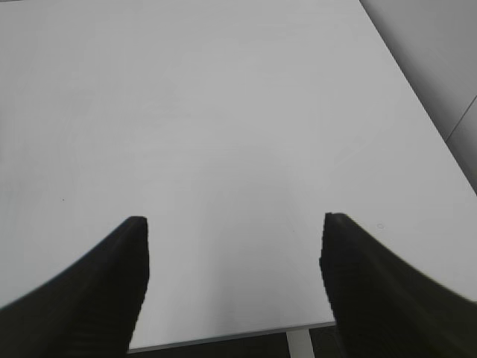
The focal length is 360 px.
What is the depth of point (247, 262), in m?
0.355
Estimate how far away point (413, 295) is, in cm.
7.3
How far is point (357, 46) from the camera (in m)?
0.557
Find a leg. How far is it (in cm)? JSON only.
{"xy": [299, 344], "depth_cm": 33.7}
